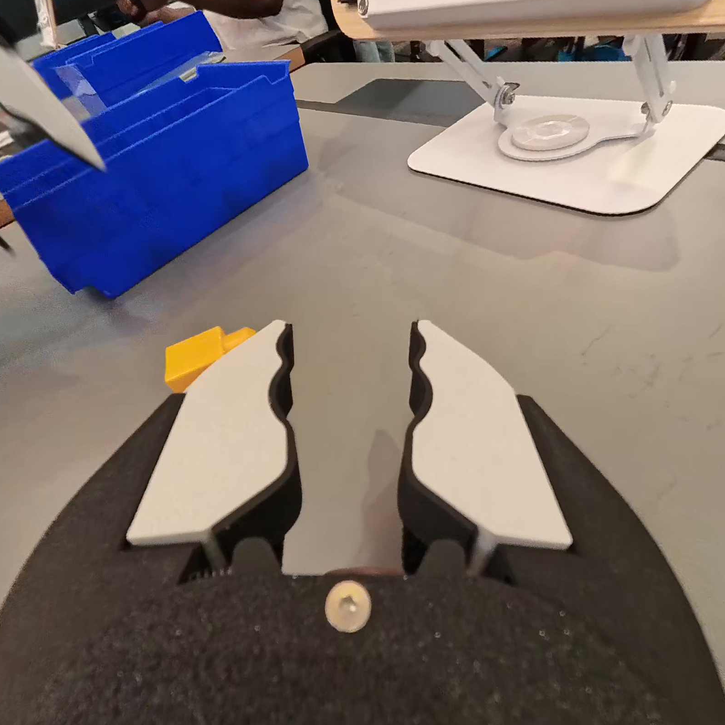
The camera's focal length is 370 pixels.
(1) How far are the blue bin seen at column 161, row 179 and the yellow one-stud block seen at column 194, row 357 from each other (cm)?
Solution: It comes to 20.4 centimeters.
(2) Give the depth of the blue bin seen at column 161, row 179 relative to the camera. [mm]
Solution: Close to 321 millimeters.
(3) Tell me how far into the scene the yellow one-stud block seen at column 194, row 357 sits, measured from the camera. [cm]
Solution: Roughly 22.4 centimeters from the viewpoint.
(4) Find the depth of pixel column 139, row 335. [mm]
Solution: About 305 millimeters from the camera.
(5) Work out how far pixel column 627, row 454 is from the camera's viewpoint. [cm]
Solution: Looks like 16.7 centimeters.
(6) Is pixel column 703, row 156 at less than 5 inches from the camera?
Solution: no
